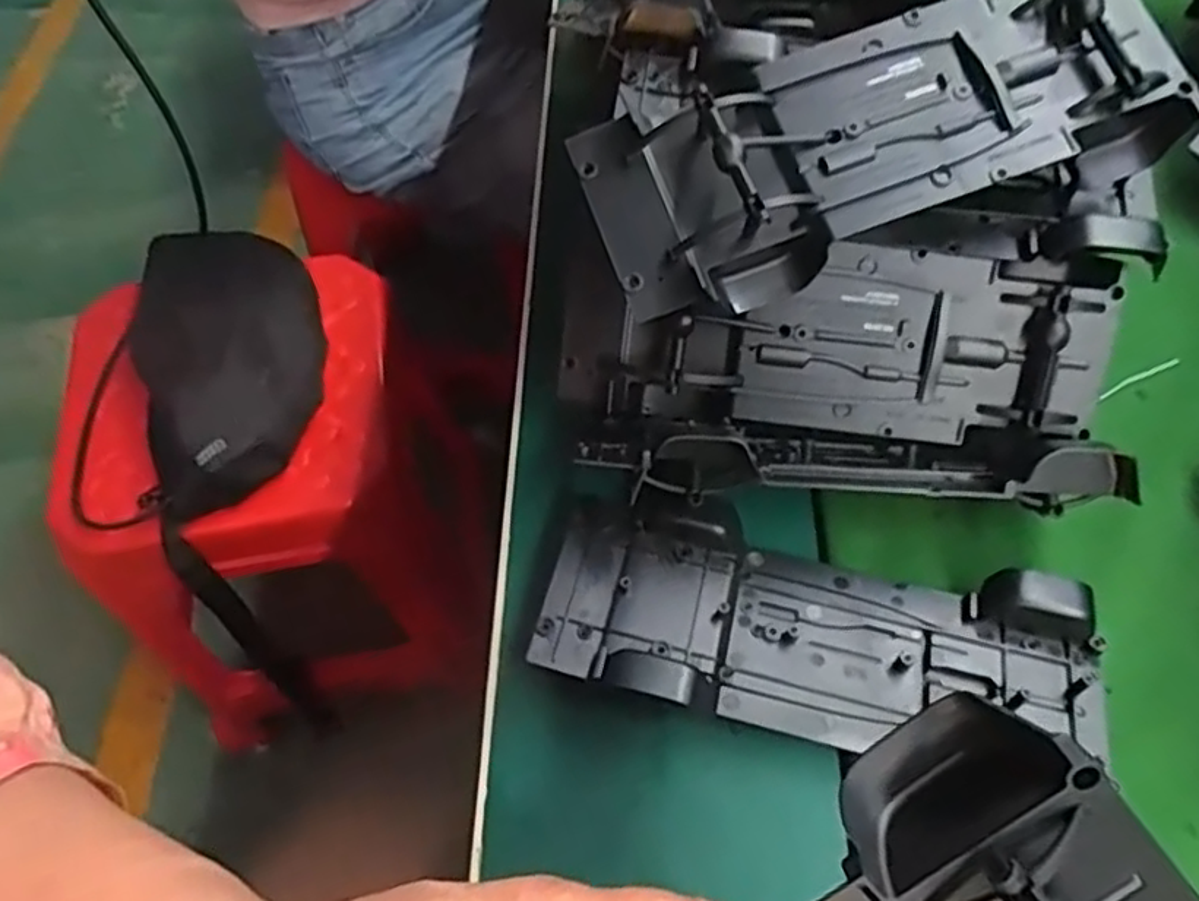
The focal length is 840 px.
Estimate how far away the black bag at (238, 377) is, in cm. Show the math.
Endpoints: (205, 232), (203, 516)
True size ≈ 23.6 cm
Apparent size = √((205 − 203)² + (516 − 232)²) = 284 px
Distance from the camera = focal length × true size ÷ apparent size = 840 × 23.6 ÷ 284 = 69.8 cm
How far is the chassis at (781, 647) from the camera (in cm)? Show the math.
Endpoints: (550, 577), (1106, 702)
True size ≈ 20.2 cm
Apparent size = √((1106 − 550)² + (702 − 577)²) = 570 px
Distance from the camera = focal length × true size ÷ apparent size = 840 × 20.2 ÷ 570 = 29.8 cm
